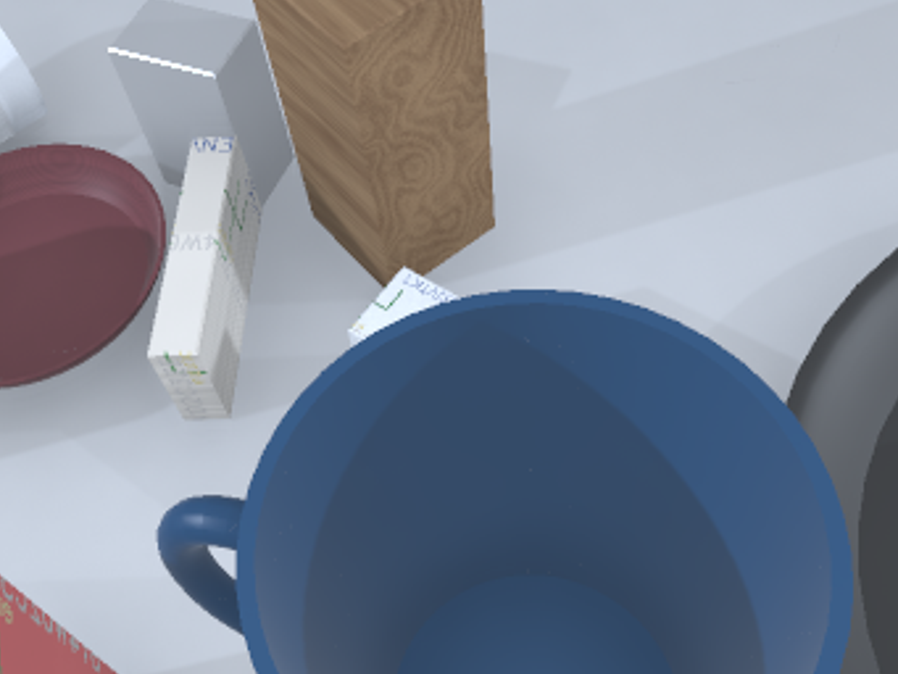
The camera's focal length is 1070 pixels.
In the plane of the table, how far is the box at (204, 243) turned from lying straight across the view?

88°

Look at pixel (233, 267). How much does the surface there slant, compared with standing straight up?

0°

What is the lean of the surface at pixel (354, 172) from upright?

0°

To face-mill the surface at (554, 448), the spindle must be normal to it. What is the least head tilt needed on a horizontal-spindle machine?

5°

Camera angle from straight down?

33°

